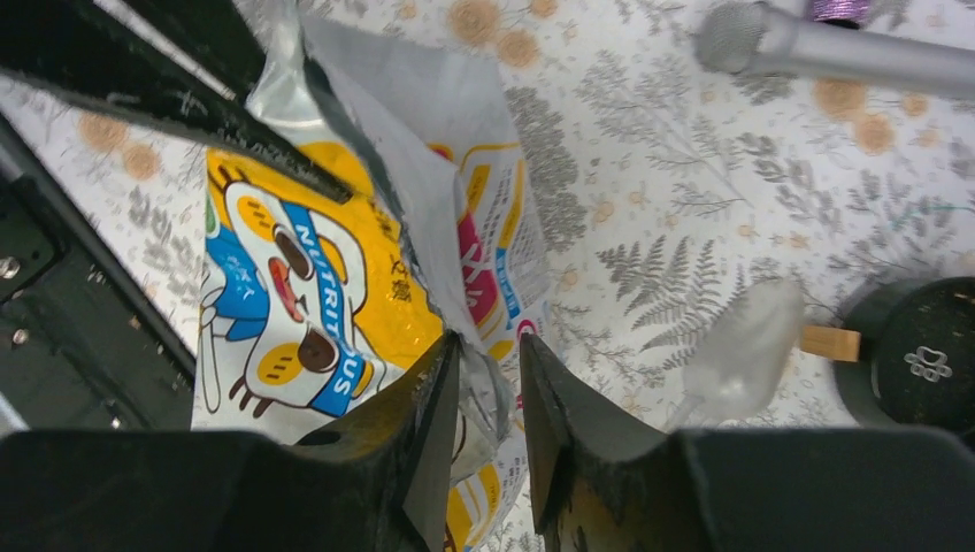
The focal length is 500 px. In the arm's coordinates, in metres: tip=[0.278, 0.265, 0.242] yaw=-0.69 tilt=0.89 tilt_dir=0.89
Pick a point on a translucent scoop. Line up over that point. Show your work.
Translucent scoop: pixel (732, 370)
Going straight down, the gripper lands at: (496, 310)
Offset right in the image ≈ 0.175 m
Offset up in the image ≈ -0.044 m
Image right, in the arm's axes = (cos(yaw), sin(yaw)) = (cos(-0.69), sin(-0.69)) = (0.771, -0.637)
Image up, in the arm's axes = (-sin(yaw), cos(yaw)) = (0.637, 0.771)
Move = offset right × image right + offset up × image up = 0.175 × (0.771, -0.637) + (-0.044) × (0.637, 0.771) = (0.107, -0.145) m
New position = tip + move = (0.278, 0.265) + (0.107, -0.145) = (0.385, 0.120) m
Length of the move = √(0.107² + (-0.145)²) = 0.180 m
Lined up before the move (within 0.02 m)? 0.180 ≥ 0.02, so no
